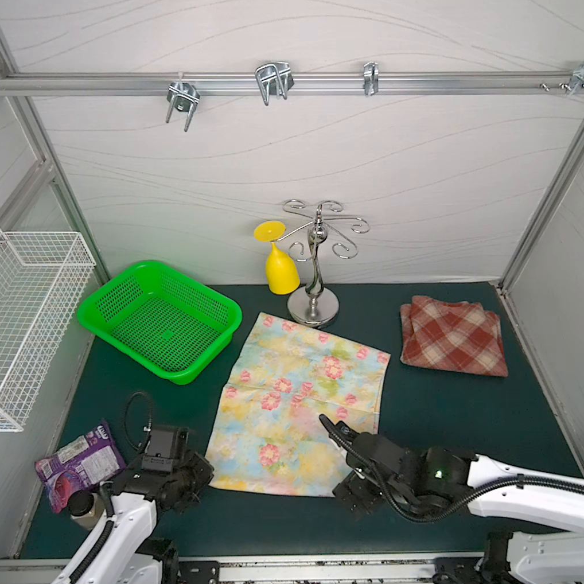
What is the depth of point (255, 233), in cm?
97.8
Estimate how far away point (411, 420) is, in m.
0.97
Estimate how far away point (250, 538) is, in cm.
84.0
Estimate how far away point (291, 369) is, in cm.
105.4
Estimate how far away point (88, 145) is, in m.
0.94
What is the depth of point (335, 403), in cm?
99.0
